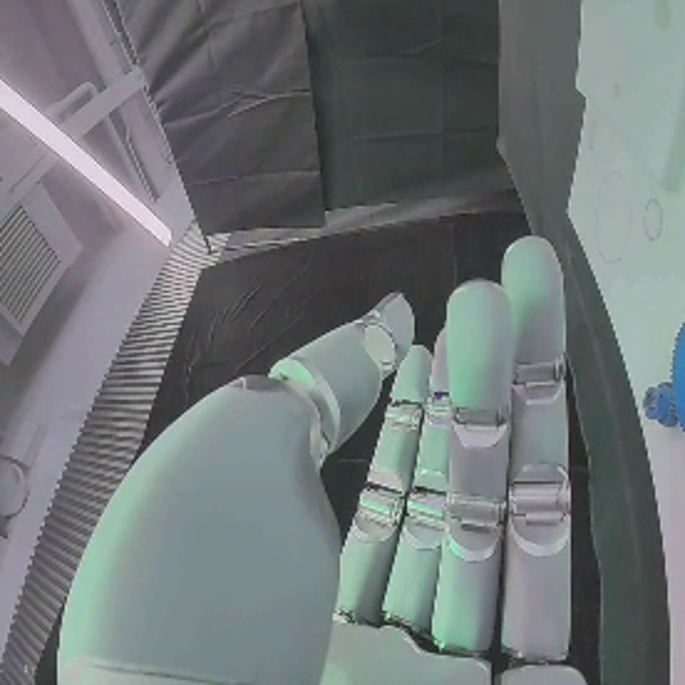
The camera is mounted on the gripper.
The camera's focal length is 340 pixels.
### Depth-wise, which is further back, point (127,413) or point (60,227)?
point (60,227)

### Say whether point (591,326) is located less than 15 inches from the camera that shot this. (yes/no)
yes

### Estimate the real-world distance between point (358,115) and point (127,413). In inches, please. A rough figure will do. Don't use digits.
forty-five inches

### Point (358,115) is less than 20 inches from camera, true? (yes/no)
no

